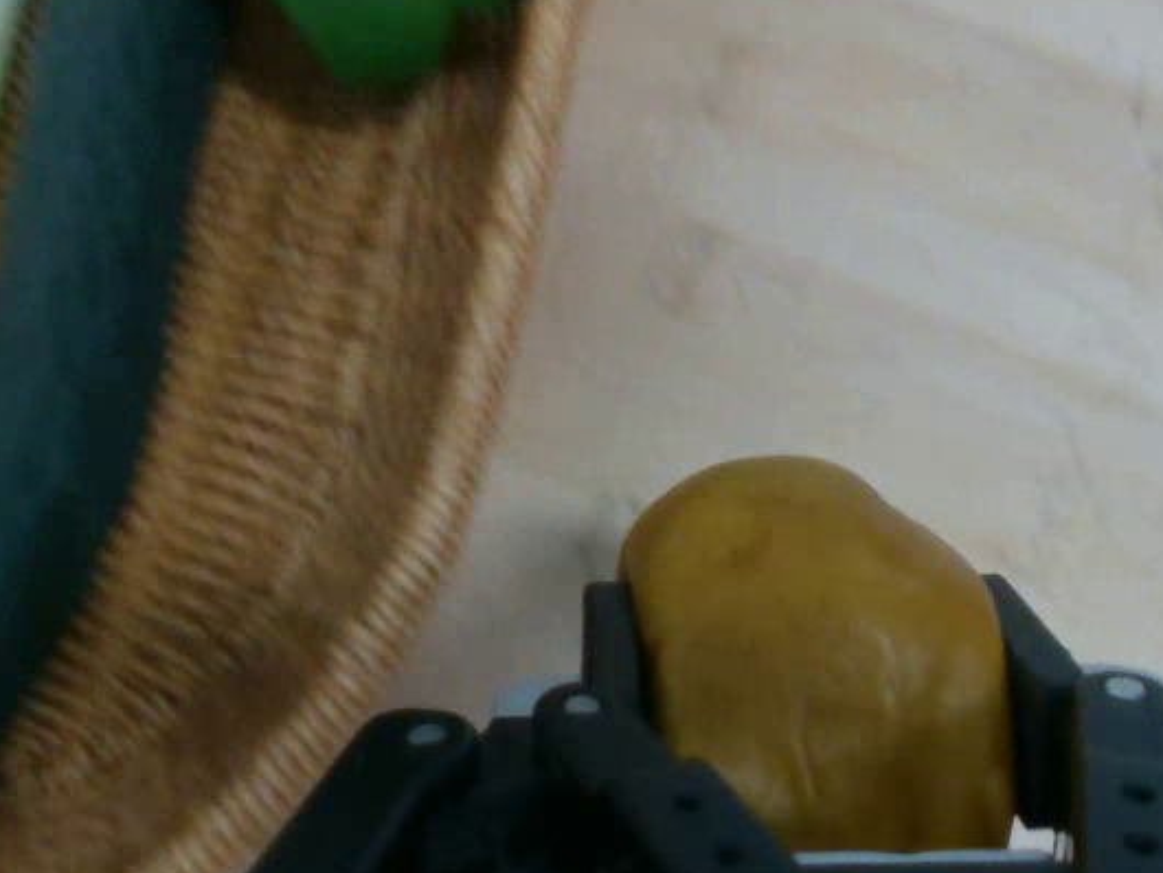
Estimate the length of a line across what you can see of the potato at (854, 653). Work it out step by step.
Actual size ≈ 4.5 cm
Edge pixels: (649, 662), (1004, 647)
Size in pixels = √((1004 − 649)² + (662 − 647)²) = 355 px
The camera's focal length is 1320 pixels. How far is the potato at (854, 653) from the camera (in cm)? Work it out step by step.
Depth = focal length × actual size / size in pixels = 1320 × 4.5 / 355 = 16.7 cm
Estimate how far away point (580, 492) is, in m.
0.315
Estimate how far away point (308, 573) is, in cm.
29.7
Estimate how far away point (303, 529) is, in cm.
30.0
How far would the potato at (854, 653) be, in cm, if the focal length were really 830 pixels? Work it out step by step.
Depth = focal length × actual size / size in pixels = 830 × 4.5 / 355 = 10.5 cm
